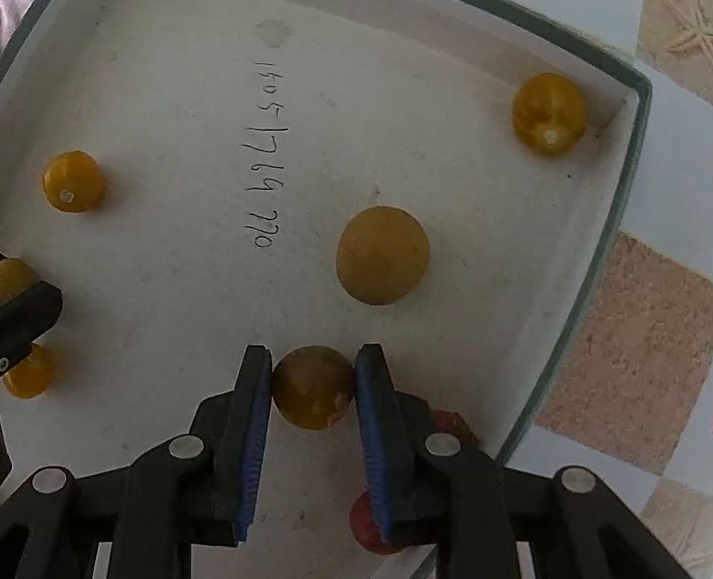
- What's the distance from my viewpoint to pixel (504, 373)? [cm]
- 13cm.
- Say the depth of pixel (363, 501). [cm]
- 12cm.
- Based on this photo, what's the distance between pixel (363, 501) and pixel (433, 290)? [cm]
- 6cm.
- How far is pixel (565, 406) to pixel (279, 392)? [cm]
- 9cm.
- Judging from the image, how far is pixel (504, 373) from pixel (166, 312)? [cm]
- 11cm.
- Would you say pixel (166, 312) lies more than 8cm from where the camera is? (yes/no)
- Yes.
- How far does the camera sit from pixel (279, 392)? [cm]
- 12cm.
